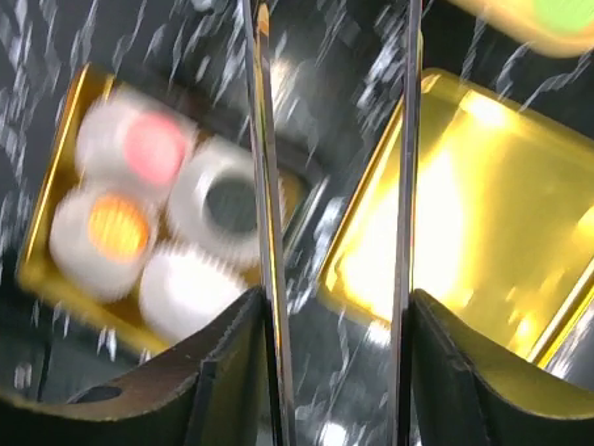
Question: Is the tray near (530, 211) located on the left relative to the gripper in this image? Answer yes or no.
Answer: no

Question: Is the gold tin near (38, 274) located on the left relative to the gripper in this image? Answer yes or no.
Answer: yes

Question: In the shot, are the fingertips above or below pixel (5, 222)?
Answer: below

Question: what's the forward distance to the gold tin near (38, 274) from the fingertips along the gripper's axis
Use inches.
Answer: ~5.7 inches

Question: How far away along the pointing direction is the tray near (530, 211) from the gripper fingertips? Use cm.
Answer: ~15.3 centimeters

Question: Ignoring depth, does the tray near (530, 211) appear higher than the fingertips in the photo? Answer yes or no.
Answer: yes

